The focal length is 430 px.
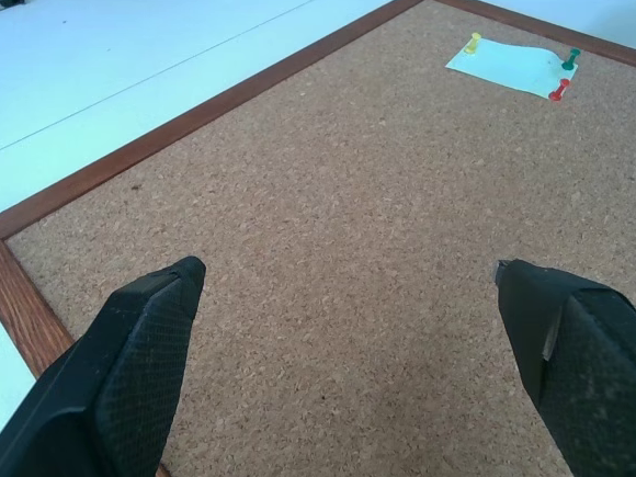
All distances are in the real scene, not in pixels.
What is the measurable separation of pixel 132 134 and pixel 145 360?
0.780 ft

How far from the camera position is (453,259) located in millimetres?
192

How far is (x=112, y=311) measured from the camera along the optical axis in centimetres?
7.1

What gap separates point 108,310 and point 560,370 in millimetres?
79

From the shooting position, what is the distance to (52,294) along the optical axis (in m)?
0.187

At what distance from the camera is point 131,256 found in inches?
7.84

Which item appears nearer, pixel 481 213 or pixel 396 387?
pixel 396 387

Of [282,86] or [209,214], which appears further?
[282,86]

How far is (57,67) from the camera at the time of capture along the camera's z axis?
0.330 m

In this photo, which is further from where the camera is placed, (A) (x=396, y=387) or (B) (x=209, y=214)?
(B) (x=209, y=214)

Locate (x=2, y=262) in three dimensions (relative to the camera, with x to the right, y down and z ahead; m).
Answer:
(-0.148, 0.011, 0.198)

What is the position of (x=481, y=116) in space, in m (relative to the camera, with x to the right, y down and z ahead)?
(0.097, -0.072, 0.257)

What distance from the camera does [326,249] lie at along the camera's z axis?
198 mm

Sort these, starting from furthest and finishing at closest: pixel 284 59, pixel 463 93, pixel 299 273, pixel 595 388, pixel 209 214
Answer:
pixel 284 59, pixel 463 93, pixel 209 214, pixel 299 273, pixel 595 388

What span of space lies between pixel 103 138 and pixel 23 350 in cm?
15.0

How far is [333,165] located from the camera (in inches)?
9.20

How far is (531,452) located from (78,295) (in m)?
0.187

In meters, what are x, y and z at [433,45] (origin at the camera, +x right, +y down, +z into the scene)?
(0.084, -0.140, 0.311)

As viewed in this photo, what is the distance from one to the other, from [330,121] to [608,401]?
219 millimetres

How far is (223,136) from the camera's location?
0.830 ft

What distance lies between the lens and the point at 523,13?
355 millimetres

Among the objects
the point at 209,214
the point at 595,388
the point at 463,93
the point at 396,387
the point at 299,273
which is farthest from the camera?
the point at 463,93

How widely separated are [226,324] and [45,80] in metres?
0.269
